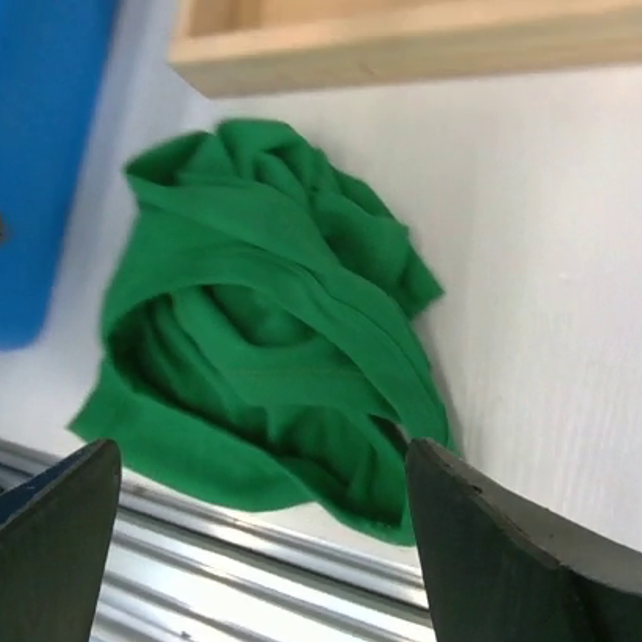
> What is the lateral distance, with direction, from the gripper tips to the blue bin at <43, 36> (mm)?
About 158 mm to the left.
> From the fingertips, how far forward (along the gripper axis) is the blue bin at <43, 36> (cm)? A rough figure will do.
Approximately 37 cm.
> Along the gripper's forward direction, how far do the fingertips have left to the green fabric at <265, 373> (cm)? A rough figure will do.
The green fabric at <265, 373>: 13 cm.
